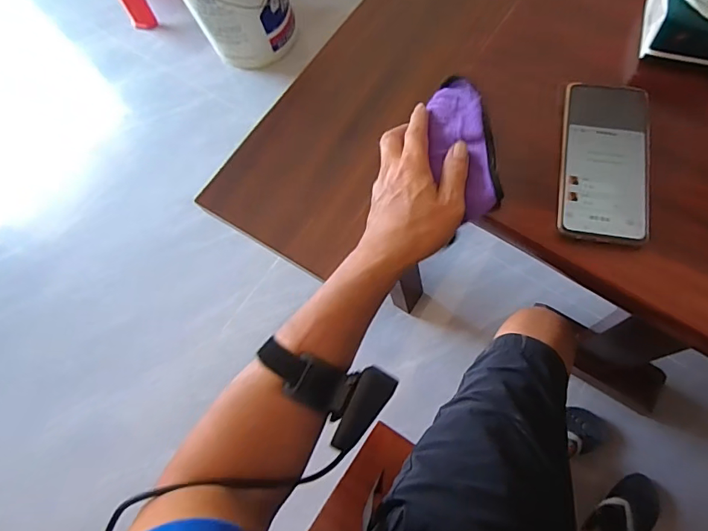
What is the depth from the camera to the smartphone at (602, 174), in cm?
43.0
